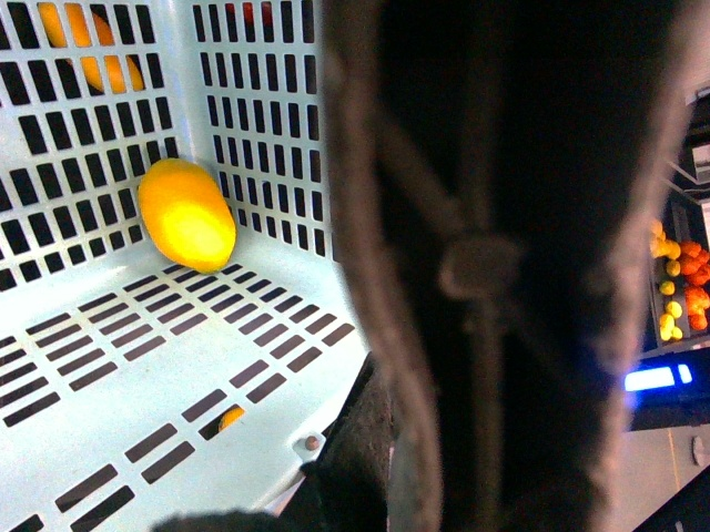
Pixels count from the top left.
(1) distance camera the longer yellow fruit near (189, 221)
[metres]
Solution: around 0.304 m
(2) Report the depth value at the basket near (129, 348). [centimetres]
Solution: around 26.1 cm
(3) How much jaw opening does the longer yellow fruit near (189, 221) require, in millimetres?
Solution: around 57 mm
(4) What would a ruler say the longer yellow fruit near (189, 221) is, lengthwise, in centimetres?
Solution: around 8.5 cm
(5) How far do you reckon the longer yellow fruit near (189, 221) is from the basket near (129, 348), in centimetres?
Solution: around 9.3 cm
